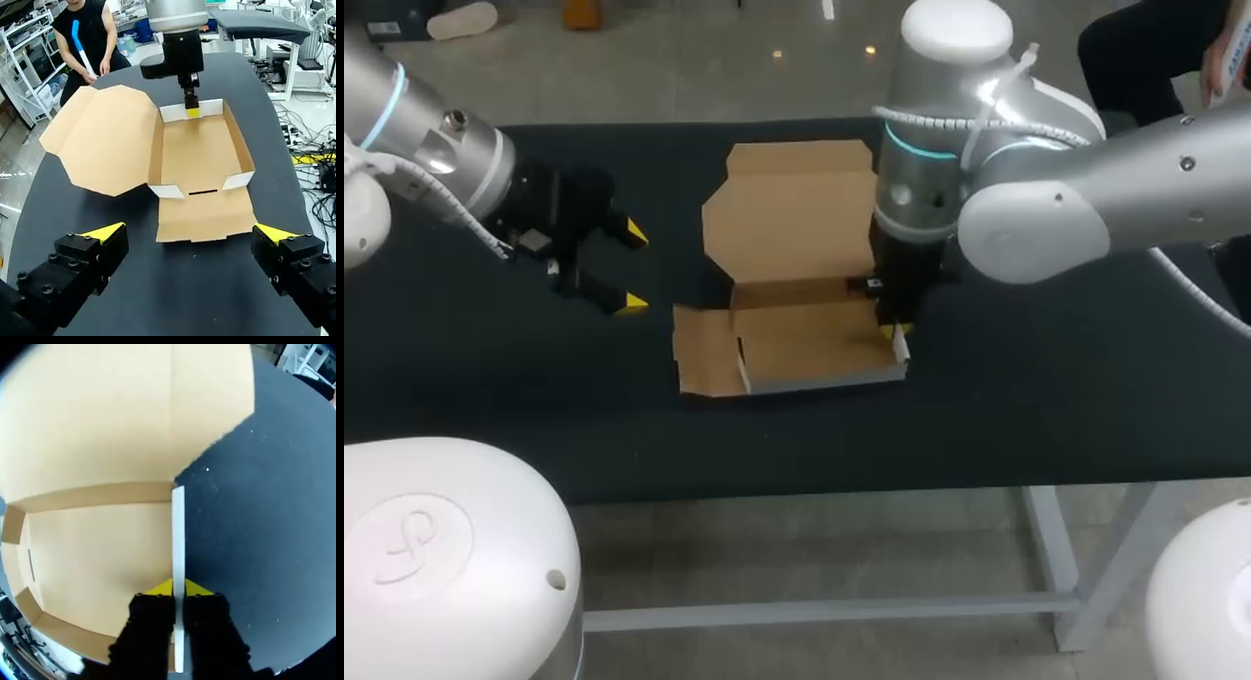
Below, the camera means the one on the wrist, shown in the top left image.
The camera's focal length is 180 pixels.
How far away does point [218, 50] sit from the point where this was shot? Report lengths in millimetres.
About 1794 millimetres.
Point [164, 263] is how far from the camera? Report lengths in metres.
About 0.244 metres.
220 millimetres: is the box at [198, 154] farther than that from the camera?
Yes.
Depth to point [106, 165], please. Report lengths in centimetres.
About 25.6 centimetres.
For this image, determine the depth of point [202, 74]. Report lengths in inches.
About 20.6 inches.
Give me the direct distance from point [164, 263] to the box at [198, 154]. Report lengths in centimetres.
About 20.1 centimetres.
